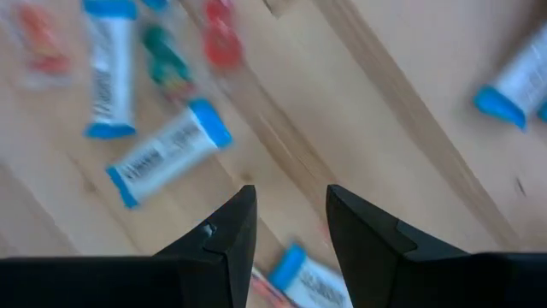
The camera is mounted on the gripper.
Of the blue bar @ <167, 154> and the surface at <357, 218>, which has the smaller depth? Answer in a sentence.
The surface at <357, 218> is closer to the camera.

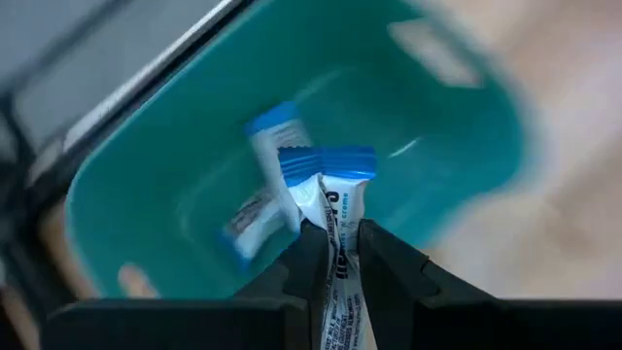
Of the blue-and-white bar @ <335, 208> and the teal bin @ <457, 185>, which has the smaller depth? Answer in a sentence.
The blue-and-white bar is closer to the camera.

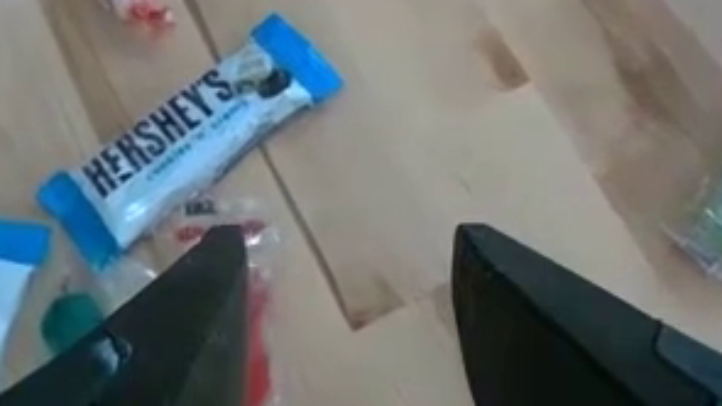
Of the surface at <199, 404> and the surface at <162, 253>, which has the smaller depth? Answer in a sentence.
The surface at <199, 404> is closer to the camera.

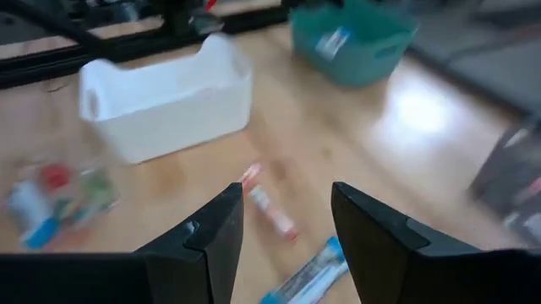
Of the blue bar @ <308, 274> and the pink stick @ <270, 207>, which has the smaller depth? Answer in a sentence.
The blue bar is closer to the camera.

